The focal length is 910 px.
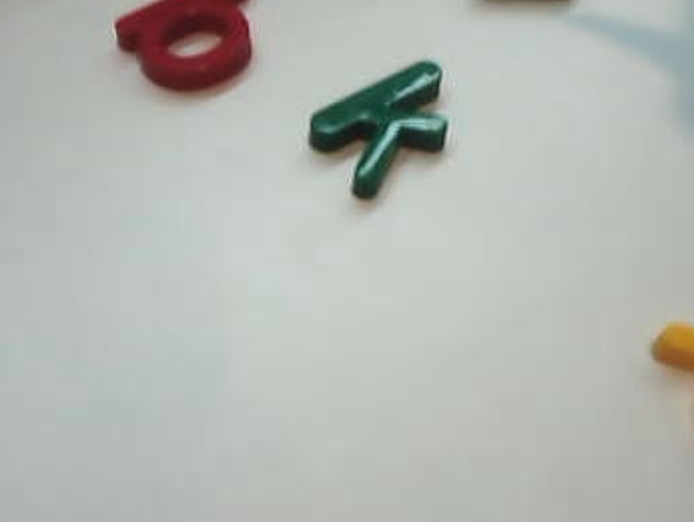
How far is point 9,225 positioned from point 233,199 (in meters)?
0.04

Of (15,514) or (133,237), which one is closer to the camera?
(15,514)

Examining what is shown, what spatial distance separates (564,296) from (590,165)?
3.3 cm

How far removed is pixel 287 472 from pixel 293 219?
0.05 m

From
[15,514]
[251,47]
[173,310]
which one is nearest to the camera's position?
[15,514]

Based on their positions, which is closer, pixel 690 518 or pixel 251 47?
pixel 690 518

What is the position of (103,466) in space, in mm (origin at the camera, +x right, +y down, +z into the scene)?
(-38, 32, 145)

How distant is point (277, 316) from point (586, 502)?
6.1 centimetres

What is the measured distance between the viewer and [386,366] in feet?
0.51

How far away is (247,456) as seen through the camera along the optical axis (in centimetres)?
14.7

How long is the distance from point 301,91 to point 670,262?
0.268 ft

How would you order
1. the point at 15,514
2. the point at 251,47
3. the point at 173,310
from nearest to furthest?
the point at 15,514
the point at 173,310
the point at 251,47

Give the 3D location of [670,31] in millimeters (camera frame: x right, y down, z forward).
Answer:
(74, -53, 206)

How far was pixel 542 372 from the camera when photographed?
15.7 cm

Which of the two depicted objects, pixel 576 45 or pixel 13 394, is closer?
pixel 13 394

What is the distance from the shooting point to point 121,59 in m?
0.19

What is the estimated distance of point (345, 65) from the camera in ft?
0.64

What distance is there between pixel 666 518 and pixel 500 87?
9.5cm

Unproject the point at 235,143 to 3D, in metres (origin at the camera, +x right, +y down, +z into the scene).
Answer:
(-0.022, -0.023, 0.182)

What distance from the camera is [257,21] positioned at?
201 millimetres

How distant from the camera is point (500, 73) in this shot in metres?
0.20

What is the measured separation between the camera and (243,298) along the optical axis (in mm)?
163

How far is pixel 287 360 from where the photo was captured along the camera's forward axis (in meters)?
0.16
